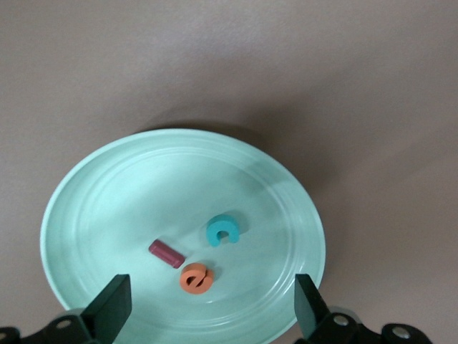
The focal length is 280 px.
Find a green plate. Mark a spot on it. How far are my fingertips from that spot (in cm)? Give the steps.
Where the fingertips would meet: pixel (213, 280), depth ≈ 16.4 cm
Green plate: pixel (156, 184), depth ≈ 19.4 cm
Ahead = object depth - fingertip depth = 19.4 - 16.4 = 3.0 cm
Right of the fingertips ≈ -4.2 cm
Down from the fingertips ≈ -5.6 cm
Straight-line distance = sqrt(ahead^2 + right^2 + down^2) = sqrt(3.0^2 + (-4.2)^2 + (-5.6)^2) = 7.6 cm
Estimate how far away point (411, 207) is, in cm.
21.1
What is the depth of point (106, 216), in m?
0.201
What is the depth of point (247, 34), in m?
0.166
